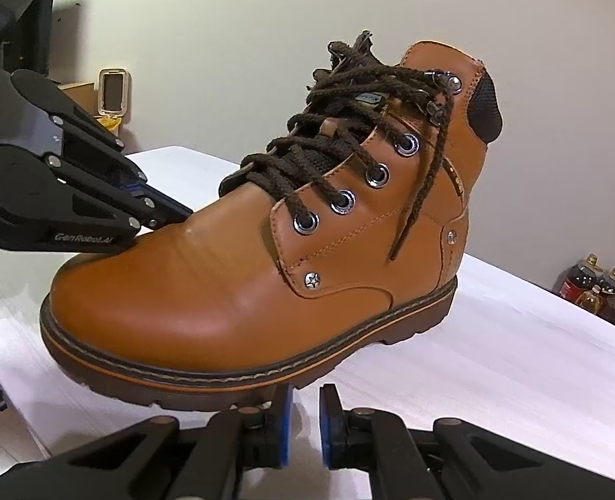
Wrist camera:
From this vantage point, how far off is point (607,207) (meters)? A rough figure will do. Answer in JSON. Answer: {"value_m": 1.43}
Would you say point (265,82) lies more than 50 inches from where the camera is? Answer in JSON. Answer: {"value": true}
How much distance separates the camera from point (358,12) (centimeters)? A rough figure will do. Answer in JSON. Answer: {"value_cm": 144}
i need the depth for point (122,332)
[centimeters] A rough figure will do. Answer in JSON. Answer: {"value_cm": 15}
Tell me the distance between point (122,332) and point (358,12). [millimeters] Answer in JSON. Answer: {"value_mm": 1686}
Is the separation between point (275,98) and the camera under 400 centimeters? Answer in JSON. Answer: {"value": true}
